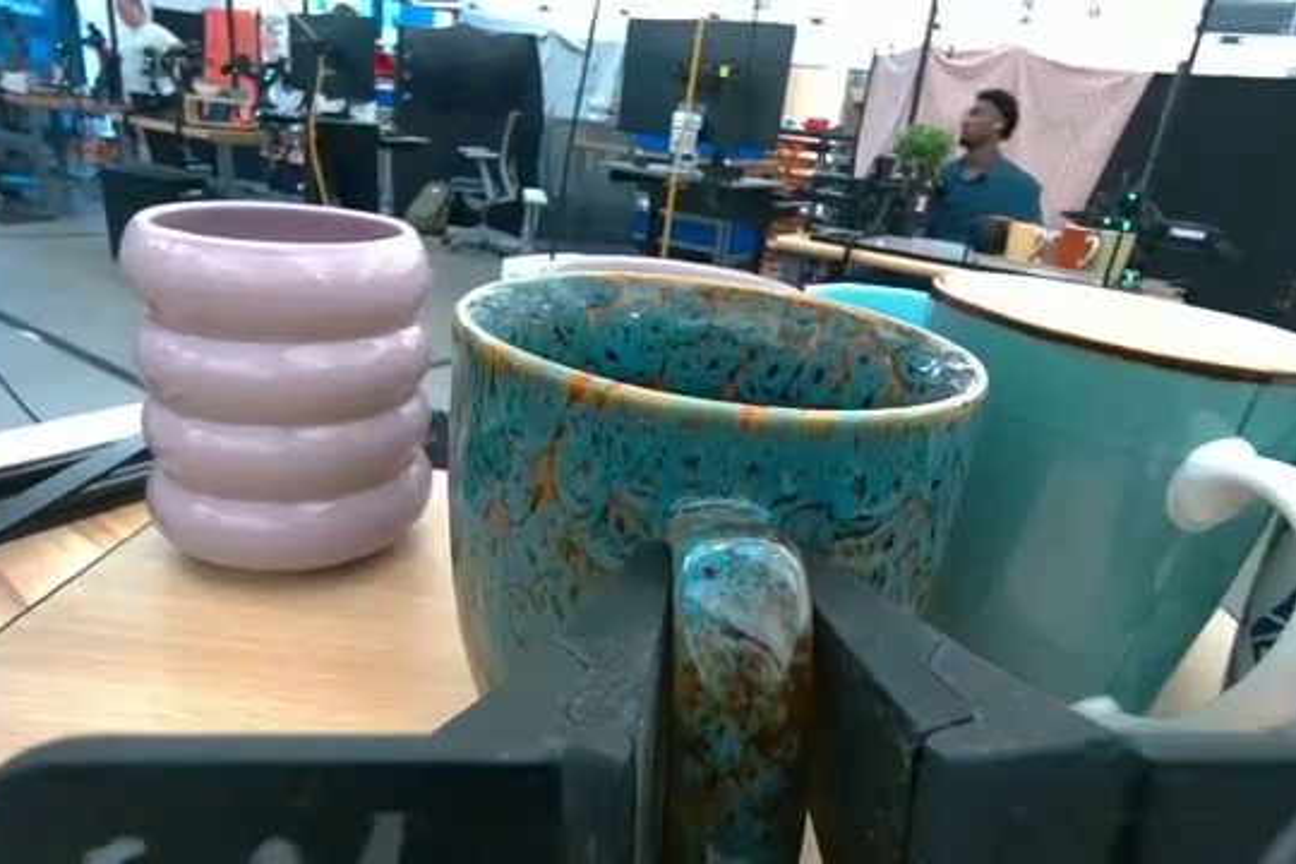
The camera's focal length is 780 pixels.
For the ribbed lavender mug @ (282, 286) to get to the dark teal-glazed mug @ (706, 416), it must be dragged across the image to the right.
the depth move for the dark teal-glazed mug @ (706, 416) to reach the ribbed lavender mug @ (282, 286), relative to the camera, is farther
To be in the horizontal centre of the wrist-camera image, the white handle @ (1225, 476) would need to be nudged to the left.
